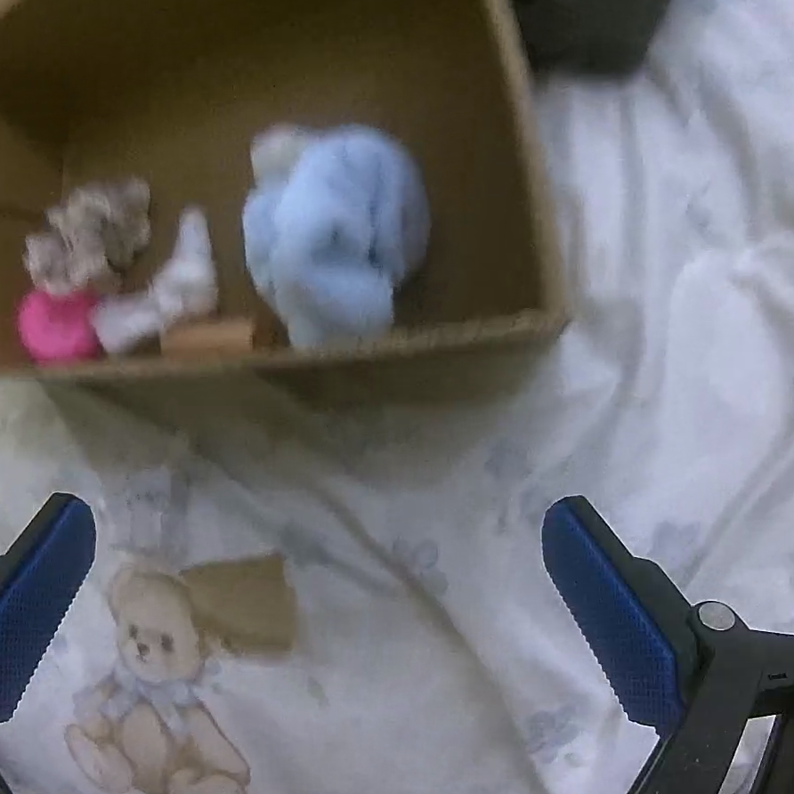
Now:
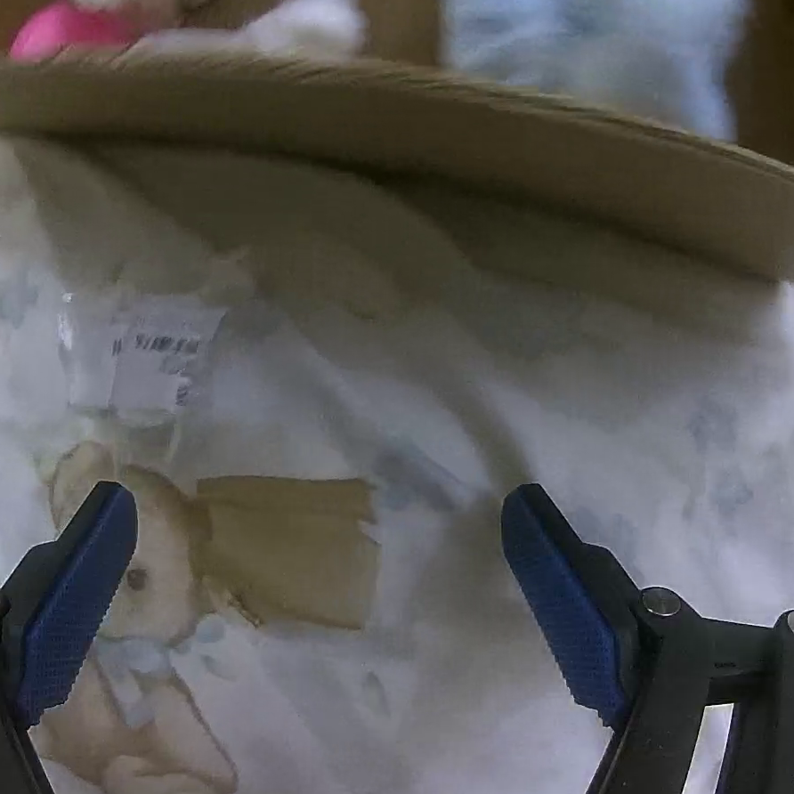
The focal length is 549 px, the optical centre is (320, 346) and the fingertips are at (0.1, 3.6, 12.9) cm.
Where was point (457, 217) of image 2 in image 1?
[294, 379]
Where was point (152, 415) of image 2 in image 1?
[152, 538]
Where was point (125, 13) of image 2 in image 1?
[78, 296]
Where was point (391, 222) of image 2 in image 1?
[257, 393]
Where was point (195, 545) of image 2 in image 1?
[193, 613]
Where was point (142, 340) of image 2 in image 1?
[139, 496]
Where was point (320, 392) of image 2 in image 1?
[242, 505]
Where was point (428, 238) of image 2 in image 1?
[279, 397]
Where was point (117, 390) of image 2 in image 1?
[133, 529]
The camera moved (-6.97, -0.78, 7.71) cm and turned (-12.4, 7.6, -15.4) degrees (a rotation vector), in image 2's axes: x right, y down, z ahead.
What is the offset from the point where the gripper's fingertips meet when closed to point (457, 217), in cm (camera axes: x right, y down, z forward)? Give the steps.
Match in image 1: (294, 379)
Lens distortion: small
Without the rotation = (294, 379) rotated by (12.4, -7.6, 15.4) degrees = (228, 242)
Shift in x = 228 - 457 = -229 px
Pixels from centre = 228 - 320 = -92 px
Depth = (focal length · move right - pixels from centre · move ahead) / shift = (549 · (-6.97) - (-92) · 7.71) / (-229) = (-3826.53 - (-709.32)) / (-229) = -3117.21 / (-229) = 13.6 cm
Right of the camera = (x - centre x) · depth / focal length = (457 - 320) · 13.6 / 549 = 3.4 cm
Down from the camera = (y - centre y) · depth / focal length = (217 - 346) · 13.6 / 549 = -3.2 cm
Offset = (right, down, depth) - fingertips = (3.4, -3.2, 13.6) - (0.1, 3.6, 12.9) = (3.3, -6.8, 0.7) cm
Between the fingers? no
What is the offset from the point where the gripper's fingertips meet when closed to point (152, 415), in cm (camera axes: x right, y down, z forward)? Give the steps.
Match in image 1: (152, 538)
Lens distortion: too large to triangulate
Depth ≈ 13.7 cm
Right of the camera ≈ -4.4 cm
Down from the camera ≈ 1.8 cm
Offset = (right, down, depth) - fingertips = (-4.4, 1.8, 13.7) - (0.1, 3.6, 12.9) = (-4.5, -1.8, 0.8) cm
Between the fingers? maybe
